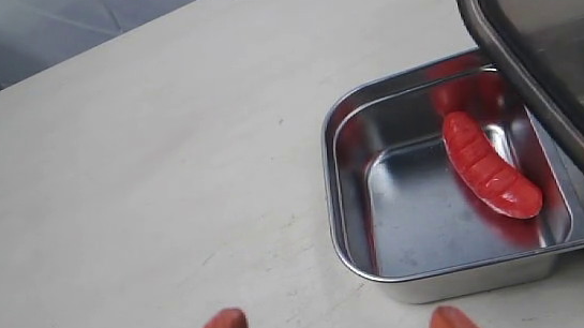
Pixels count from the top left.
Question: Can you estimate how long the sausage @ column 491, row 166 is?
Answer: close to 9.1 centimetres

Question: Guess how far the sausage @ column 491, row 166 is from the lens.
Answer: Somewhere near 33.4 centimetres.

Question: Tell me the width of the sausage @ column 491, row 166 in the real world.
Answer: About 2.8 centimetres.

